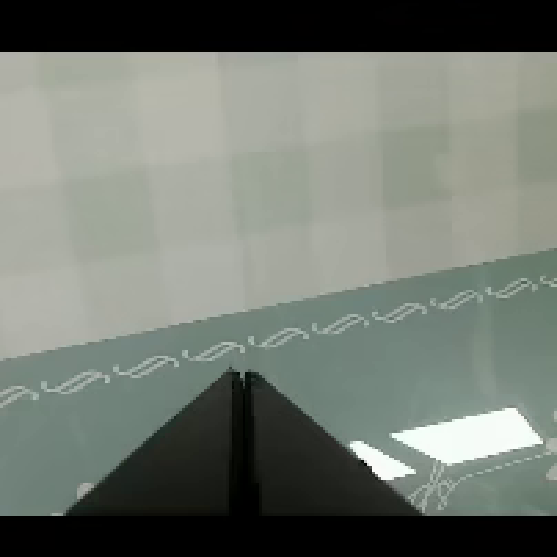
Measured in 3D, the distance from the spot at pixel 153,274 to the spot at pixel 544,97 is 8.8 inches.
The scene depth at the spot at pixel 412,445 is 15.3 inches.
The scene depth at the spot at pixel 48,406 is 12.5 inches.
The scene depth at the spot at pixel 481,301 is 14.9 inches.
The distance between the lens and the spot at pixel 153,274 is 12.5 inches.
The depth of the spot at pixel 544,97 is 14.1 inches.
